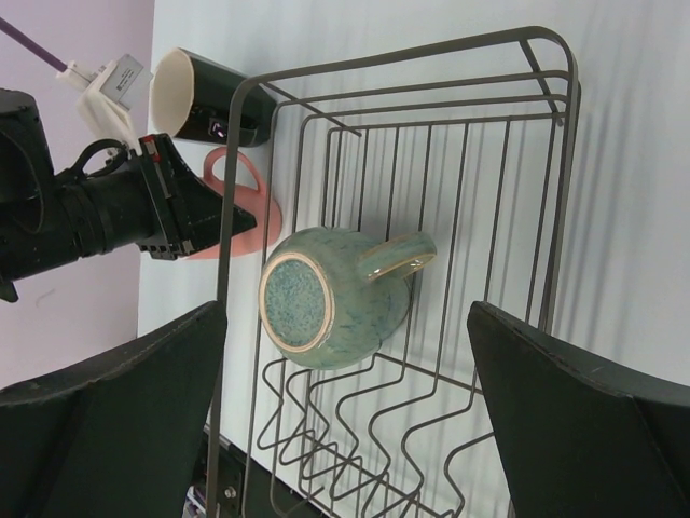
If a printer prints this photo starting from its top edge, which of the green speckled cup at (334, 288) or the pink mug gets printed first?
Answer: The pink mug.
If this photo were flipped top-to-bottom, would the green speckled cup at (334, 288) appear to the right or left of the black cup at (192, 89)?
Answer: Right.
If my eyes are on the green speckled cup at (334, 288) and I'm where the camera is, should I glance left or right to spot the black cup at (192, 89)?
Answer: Left.
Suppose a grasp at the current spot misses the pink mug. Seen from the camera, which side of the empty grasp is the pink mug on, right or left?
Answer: Left.
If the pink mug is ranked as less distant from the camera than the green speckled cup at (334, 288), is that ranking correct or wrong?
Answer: Wrong.
